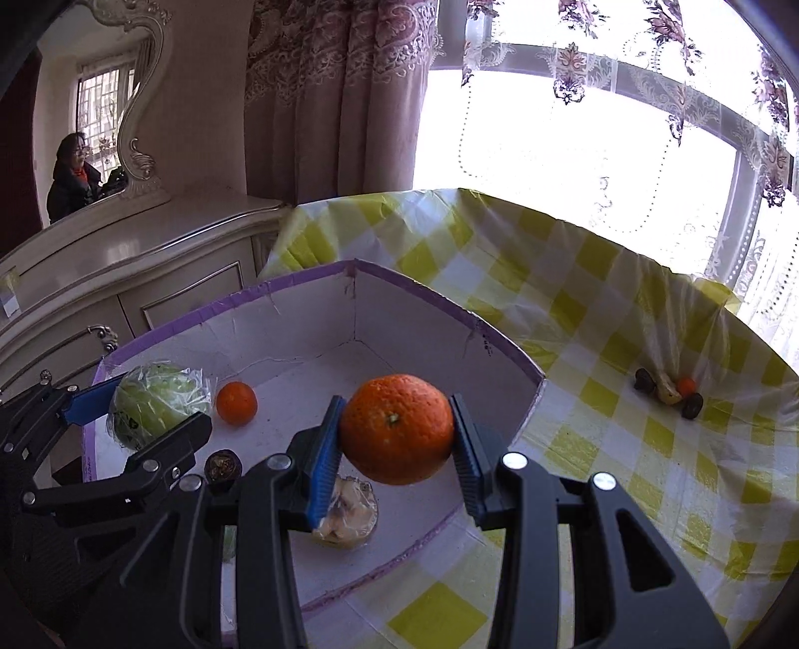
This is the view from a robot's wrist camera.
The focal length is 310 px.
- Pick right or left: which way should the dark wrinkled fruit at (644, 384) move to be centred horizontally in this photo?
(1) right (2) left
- (2)
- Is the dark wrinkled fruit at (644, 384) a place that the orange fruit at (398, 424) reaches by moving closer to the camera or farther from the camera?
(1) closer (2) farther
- (2)
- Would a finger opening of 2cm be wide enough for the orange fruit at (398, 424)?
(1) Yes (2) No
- (2)
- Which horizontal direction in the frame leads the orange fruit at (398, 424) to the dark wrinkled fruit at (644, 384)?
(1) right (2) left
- (1)
